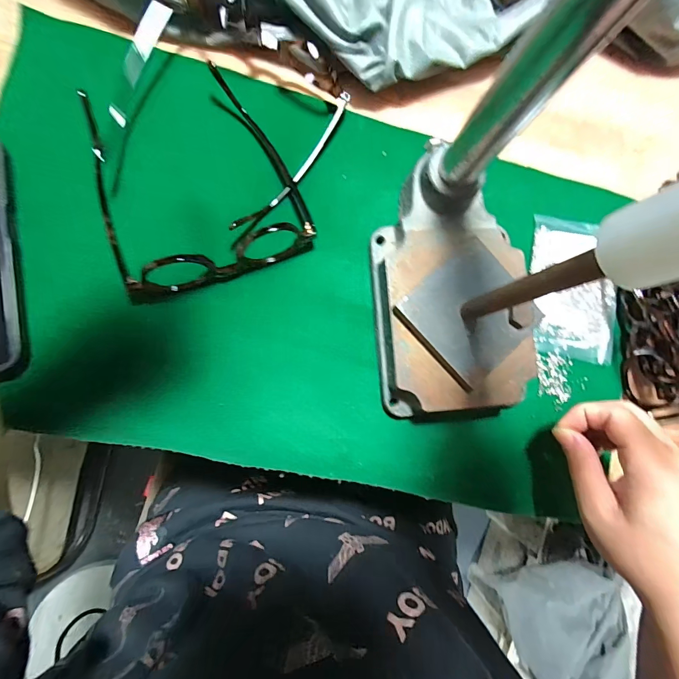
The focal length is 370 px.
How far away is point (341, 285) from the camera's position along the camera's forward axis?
287 millimetres

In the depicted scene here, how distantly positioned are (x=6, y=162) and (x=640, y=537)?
46.8 centimetres

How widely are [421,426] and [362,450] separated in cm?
5.1

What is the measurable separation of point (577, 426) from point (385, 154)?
0.252 metres

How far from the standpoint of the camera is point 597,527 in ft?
0.725

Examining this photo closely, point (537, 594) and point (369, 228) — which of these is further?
point (537, 594)

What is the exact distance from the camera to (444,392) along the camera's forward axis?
25.7cm

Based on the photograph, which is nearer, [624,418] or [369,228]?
[624,418]

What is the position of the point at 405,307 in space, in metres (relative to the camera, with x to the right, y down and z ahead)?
(0.045, -0.022, 0.249)

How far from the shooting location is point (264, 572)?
0.237 meters

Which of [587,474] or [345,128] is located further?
[345,128]

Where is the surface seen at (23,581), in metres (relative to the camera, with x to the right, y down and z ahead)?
(-0.167, 0.128, 0.193)

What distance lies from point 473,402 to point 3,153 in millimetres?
373

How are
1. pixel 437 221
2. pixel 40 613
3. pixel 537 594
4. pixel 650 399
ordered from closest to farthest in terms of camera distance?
pixel 437 221
pixel 650 399
pixel 537 594
pixel 40 613

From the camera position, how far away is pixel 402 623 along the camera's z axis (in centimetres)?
22.5

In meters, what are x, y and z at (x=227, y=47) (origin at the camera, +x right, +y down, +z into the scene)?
(-0.091, -0.235, 0.294)

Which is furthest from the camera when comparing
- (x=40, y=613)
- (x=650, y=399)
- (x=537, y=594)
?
(x=40, y=613)

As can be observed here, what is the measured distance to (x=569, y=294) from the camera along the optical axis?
307 mm

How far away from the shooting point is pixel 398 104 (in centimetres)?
31.6

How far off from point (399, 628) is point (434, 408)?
0.135 metres

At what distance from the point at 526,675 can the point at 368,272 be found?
3.220 ft

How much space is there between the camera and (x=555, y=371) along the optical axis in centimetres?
30.1

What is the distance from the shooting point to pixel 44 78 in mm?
270
